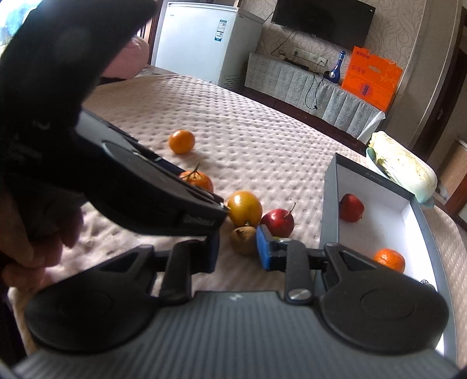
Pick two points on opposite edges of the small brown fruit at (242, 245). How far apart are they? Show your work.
True size ≈ 2.6 cm
Endpoints: (242, 226), (243, 256)
Size in pixels = √((243 − 242)² + (256 − 226)²) = 30 px
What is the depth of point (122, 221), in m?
0.072
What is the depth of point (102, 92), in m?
0.375
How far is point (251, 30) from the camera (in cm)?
166.5
